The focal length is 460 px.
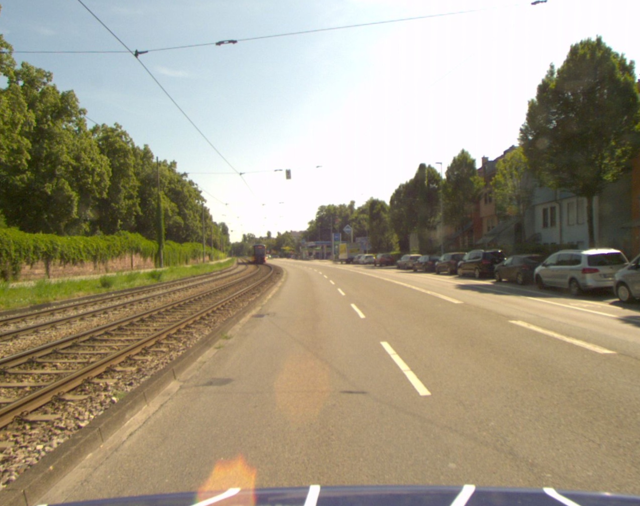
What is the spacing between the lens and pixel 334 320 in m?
11.4

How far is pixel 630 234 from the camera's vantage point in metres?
27.6

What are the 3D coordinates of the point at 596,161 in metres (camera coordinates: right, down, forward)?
(13.72, -4.54, 22.91)

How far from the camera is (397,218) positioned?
60.7 meters

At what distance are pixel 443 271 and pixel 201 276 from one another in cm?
1829

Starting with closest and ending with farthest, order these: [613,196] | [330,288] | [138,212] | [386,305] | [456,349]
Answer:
[456,349]
[386,305]
[330,288]
[613,196]
[138,212]

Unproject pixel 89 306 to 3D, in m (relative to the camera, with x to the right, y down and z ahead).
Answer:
(-7.63, 1.77, 14.95)

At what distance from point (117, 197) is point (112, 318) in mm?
38546

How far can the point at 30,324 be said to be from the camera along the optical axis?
1160cm

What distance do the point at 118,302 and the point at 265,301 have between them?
5.65 metres

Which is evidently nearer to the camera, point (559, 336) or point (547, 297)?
point (559, 336)

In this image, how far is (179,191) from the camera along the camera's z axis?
226ft

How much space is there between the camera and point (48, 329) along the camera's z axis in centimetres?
1010

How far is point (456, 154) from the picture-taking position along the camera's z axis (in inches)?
1720

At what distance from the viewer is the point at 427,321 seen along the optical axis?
35.0 feet

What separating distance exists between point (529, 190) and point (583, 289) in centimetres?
1754

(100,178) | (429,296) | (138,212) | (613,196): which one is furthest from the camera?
(138,212)

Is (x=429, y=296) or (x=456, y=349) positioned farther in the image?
(x=429, y=296)

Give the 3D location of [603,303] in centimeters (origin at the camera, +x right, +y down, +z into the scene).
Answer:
(971, 173, 1575)

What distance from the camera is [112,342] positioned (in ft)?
30.2

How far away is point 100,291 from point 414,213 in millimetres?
41133

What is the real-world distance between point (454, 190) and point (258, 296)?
30540 mm

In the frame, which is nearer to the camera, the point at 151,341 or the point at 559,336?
the point at 559,336
